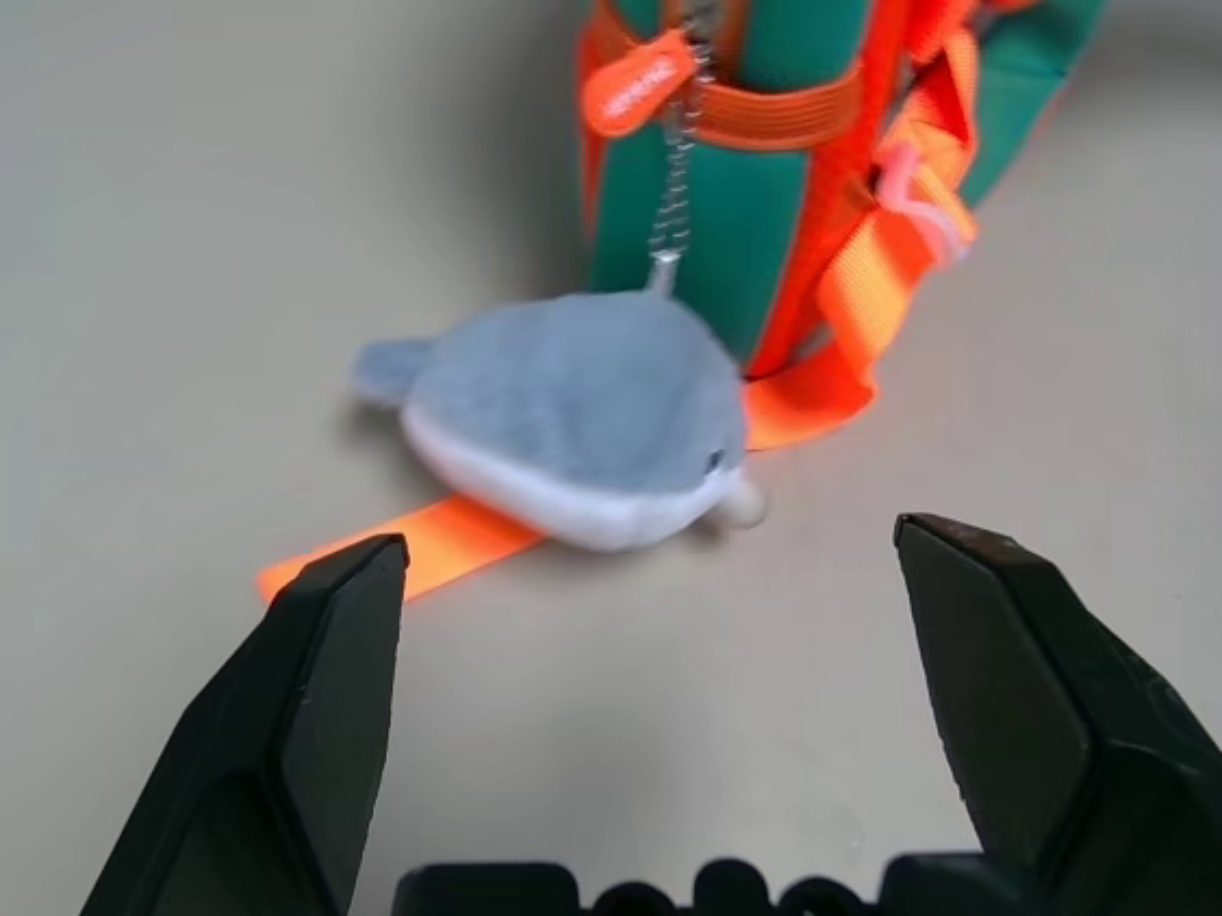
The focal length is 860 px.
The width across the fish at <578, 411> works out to 80mm.
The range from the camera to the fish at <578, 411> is 209mm.
